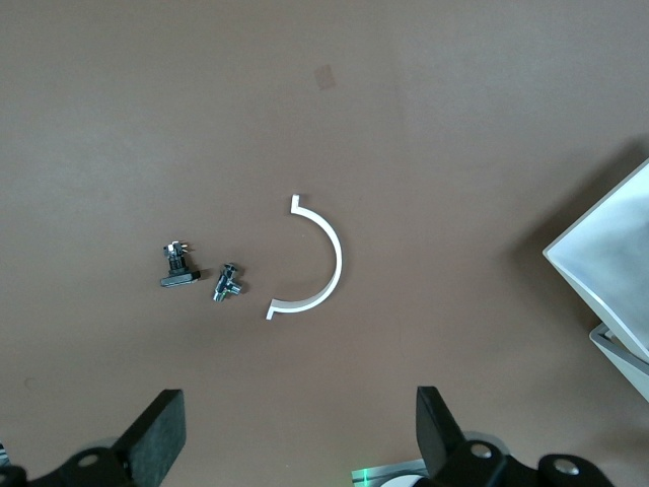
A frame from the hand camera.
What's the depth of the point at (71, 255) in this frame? 60.5 centimetres
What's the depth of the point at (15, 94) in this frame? 55.3 centimetres
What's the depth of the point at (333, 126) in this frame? 55.5 centimetres
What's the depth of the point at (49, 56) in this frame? 54.1 centimetres
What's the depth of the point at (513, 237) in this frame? 58.8 centimetres
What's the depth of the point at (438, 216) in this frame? 58.2 centimetres
